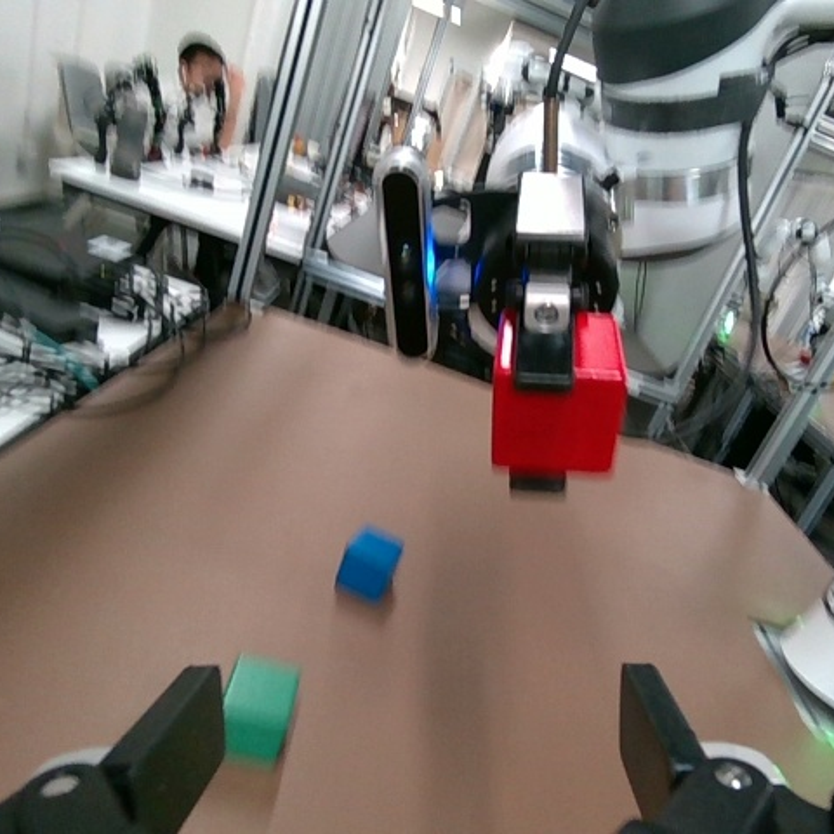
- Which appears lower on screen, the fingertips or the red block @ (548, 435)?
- The fingertips are lower in the frame.
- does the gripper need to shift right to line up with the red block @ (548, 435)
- yes
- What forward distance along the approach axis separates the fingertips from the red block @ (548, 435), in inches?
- The red block @ (548, 435) is 6.4 inches ahead.
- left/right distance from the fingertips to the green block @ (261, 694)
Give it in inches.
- 5.5 inches to the left, roughly.
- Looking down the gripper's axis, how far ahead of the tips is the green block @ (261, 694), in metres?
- Approx. 0.311 metres.
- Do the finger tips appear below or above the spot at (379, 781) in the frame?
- In the frame, the finger tips are above the spot at (379, 781).
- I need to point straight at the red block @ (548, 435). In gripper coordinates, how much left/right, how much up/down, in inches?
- Move 1.9 inches to the right and 1.7 inches up.
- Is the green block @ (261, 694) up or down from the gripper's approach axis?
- You'd move down.
